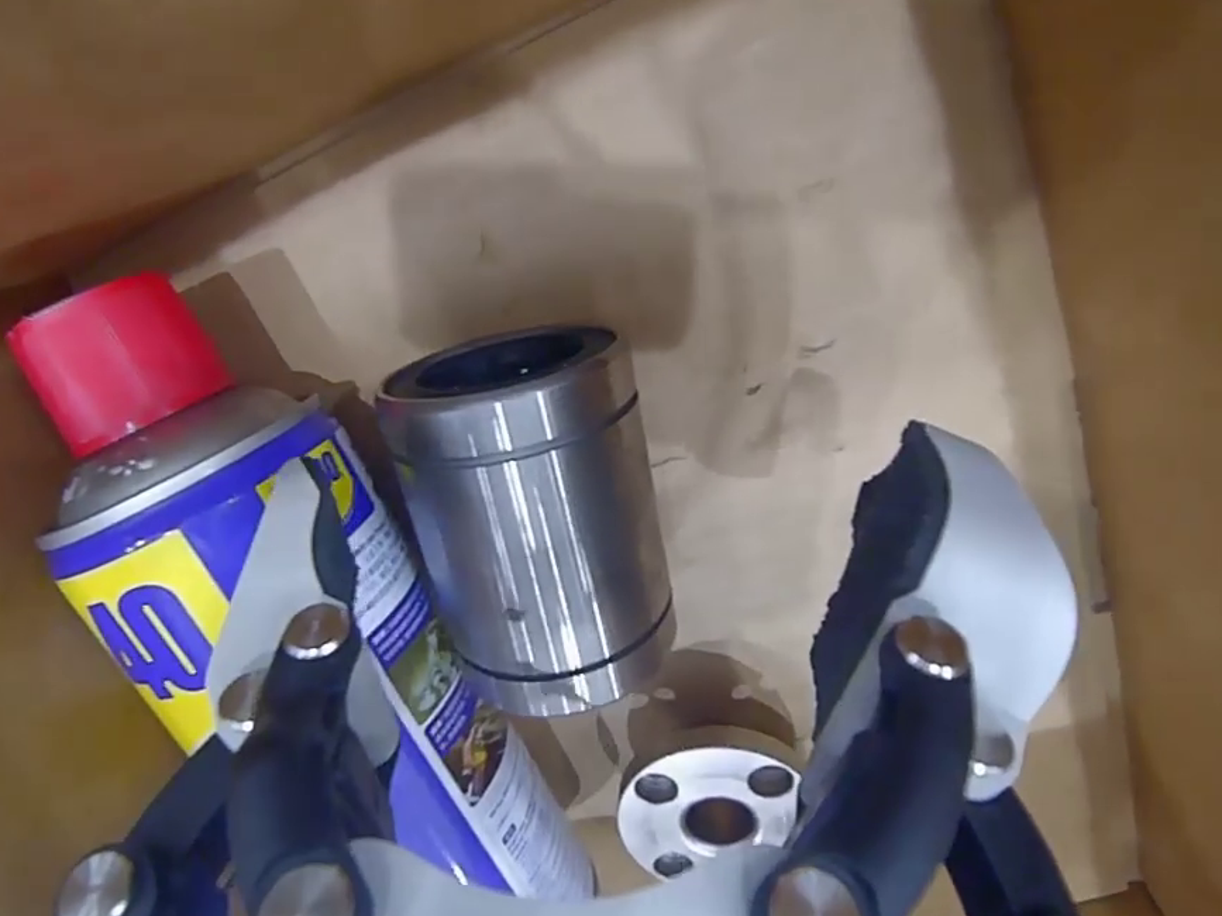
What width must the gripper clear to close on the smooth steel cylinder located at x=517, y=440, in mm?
about 46 millimetres
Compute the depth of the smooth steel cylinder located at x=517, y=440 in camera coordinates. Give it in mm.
about 114 millimetres
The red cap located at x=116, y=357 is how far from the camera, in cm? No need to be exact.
about 13 centimetres
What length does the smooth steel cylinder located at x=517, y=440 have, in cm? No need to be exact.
about 8 centimetres
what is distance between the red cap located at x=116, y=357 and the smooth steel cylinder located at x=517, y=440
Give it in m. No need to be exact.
about 0.08 metres
